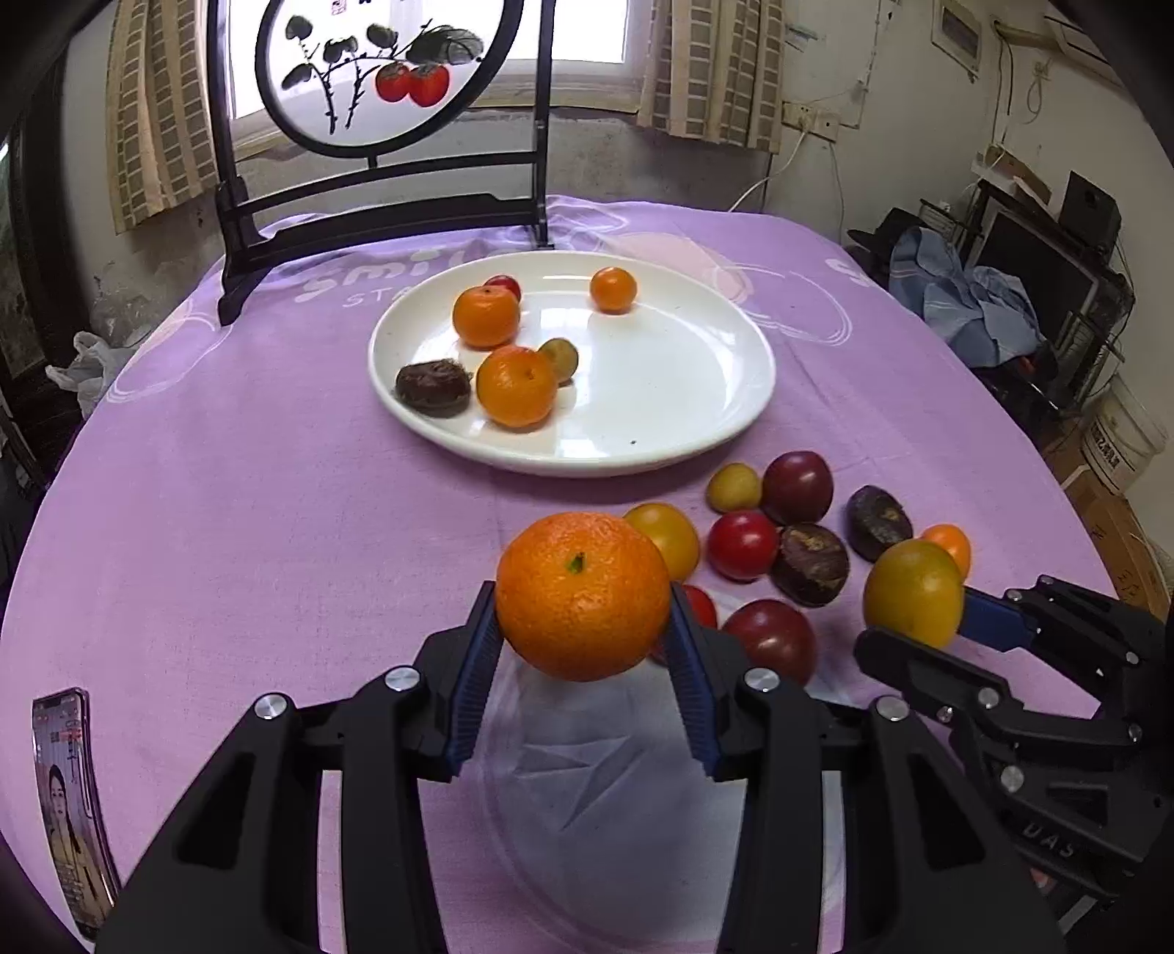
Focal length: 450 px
Between the mandarin and the purple tablecloth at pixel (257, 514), the one more in the foreground is the mandarin.
The mandarin at pixel (582, 596) and the purple tablecloth sit about 203 mm from each other.
The true width of the mandarin is 43 mm.
